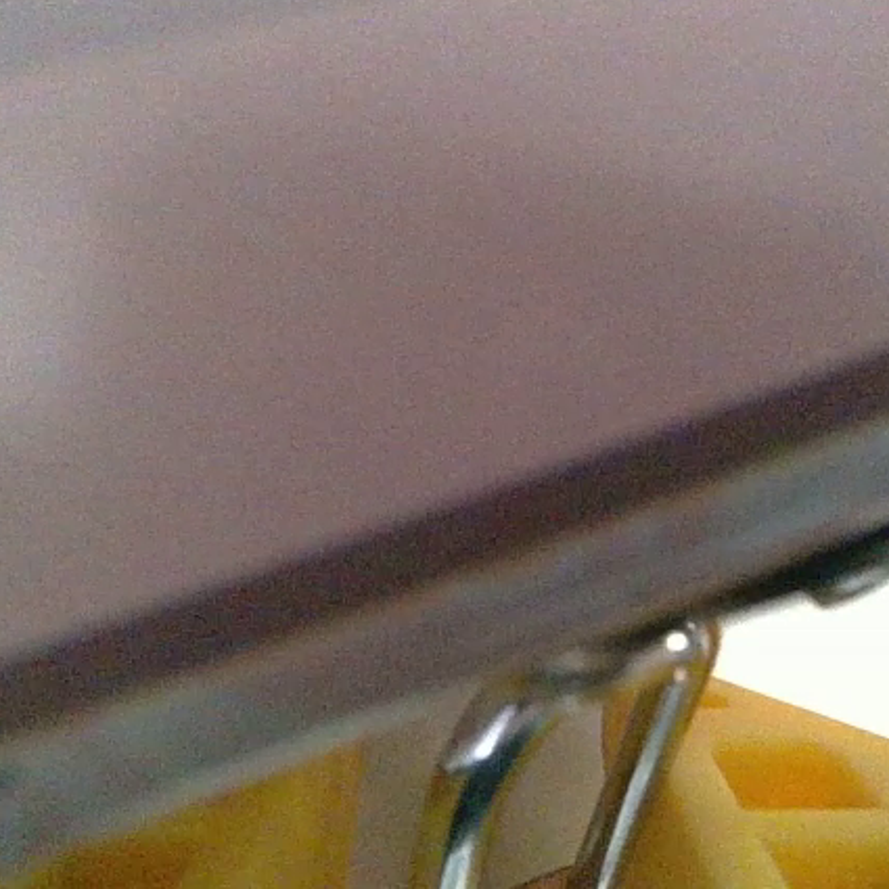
Relative to the gripper, how far over to the left or right is the padlock at <651, 747>? 1.4cm to the right
Need depth of the padlock at <651, 747> from the camera. ~7.0cm
